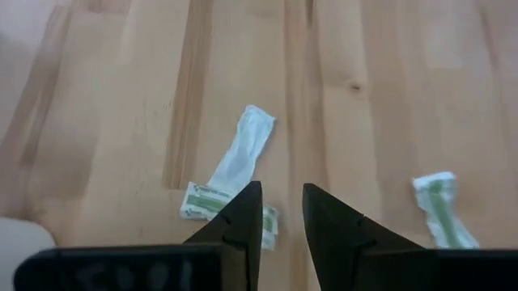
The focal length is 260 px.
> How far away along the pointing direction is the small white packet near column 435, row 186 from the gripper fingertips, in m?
about 0.044 m
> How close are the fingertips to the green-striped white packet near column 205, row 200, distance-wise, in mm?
about 62 mm
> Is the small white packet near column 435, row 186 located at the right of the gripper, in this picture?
yes
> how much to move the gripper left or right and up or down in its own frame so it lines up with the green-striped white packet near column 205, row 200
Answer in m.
left: 0.043 m, down: 0.026 m
